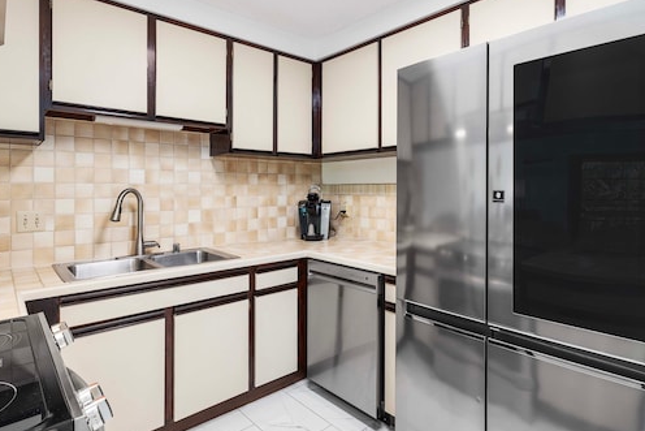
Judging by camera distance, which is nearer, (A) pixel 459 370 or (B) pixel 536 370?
(B) pixel 536 370

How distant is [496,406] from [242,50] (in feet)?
7.76

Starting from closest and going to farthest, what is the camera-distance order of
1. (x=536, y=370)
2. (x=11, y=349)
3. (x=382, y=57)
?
(x=11, y=349) → (x=536, y=370) → (x=382, y=57)

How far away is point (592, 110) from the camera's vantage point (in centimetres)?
107

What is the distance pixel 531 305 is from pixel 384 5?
1.93m

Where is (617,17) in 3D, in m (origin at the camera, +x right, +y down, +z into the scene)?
(0.82, -0.55, 1.01)

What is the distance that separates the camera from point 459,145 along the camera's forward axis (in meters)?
1.39

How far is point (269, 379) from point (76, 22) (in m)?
2.17

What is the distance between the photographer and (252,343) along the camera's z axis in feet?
7.85

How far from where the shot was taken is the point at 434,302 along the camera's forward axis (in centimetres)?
151

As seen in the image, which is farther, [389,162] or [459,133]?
[389,162]

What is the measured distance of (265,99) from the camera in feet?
8.78

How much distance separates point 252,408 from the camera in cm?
238

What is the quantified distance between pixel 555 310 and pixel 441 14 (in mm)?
1643

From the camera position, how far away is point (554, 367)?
1.18 meters

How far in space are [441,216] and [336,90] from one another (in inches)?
64.2

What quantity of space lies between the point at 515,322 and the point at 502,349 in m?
0.11

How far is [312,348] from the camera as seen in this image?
8.40 ft

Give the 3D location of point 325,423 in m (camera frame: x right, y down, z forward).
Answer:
(0.03, 1.12, 2.21)

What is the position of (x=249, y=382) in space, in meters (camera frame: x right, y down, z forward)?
(-0.42, 0.96, 2.40)

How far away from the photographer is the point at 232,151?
2.56 metres

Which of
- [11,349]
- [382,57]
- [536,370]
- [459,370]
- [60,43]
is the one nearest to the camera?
[11,349]
